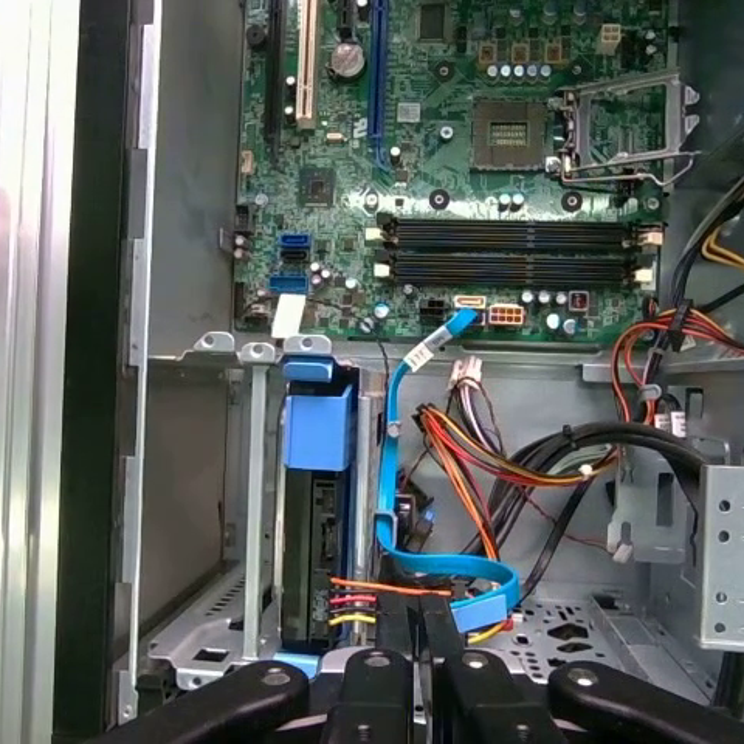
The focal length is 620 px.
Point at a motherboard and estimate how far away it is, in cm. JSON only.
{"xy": [450, 154], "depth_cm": 35.6}
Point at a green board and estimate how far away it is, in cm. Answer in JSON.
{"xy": [320, 186], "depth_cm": 36.1}
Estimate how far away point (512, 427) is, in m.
0.361
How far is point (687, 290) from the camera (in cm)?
35.1
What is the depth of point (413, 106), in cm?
35.7
